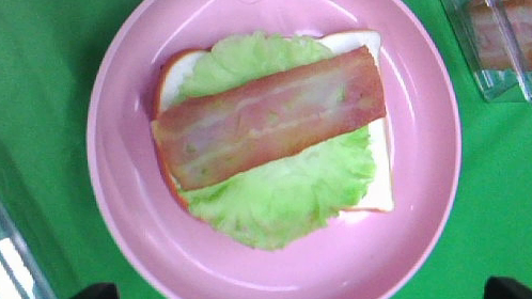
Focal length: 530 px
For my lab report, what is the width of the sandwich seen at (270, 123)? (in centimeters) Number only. 13
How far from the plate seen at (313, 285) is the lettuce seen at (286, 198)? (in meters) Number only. 0.06
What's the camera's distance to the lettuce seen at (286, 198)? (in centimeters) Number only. 29
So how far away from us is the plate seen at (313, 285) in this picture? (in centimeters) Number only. 31
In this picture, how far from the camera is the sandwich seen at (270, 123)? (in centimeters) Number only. 28
